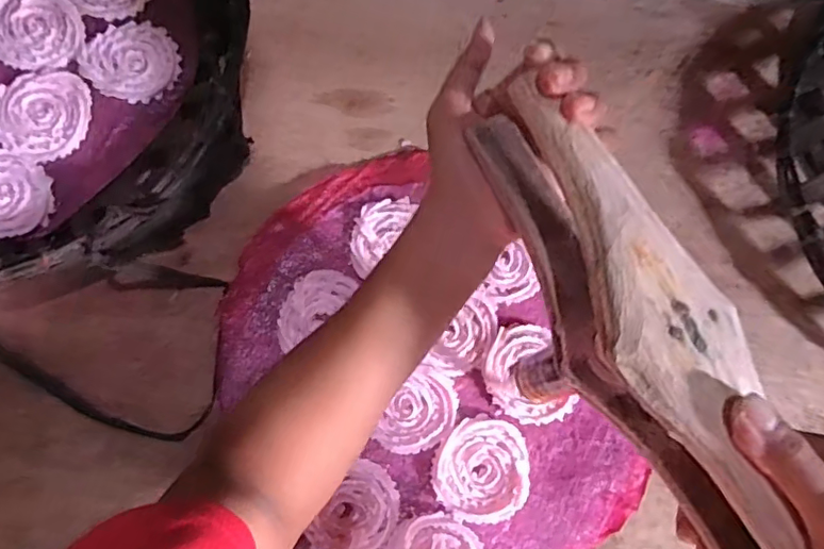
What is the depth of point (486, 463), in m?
0.457
